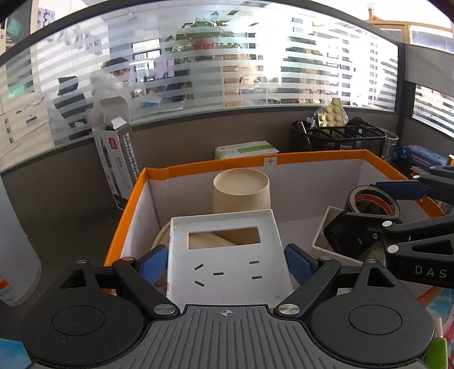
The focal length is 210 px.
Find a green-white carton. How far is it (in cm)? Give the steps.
Position in the image: (245, 149)
Edges: (214, 153), (273, 146)
Span in pixels = √((273 − 214)² + (153 − 146)²) = 59 px
Real span ≈ 9.7 cm
Distance from the camera = focal length × real span ÷ span in pixels = 210 × 9.7 ÷ 59 = 34.5 cm
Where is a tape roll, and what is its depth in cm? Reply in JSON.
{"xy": [372, 203], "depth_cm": 16.7}
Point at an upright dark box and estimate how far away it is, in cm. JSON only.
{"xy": [118, 162], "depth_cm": 25.2}
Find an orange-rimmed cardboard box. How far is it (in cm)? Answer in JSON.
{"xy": [210, 166], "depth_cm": 22.0}
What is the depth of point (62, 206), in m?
0.304
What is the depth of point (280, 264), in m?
0.136
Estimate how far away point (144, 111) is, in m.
0.286
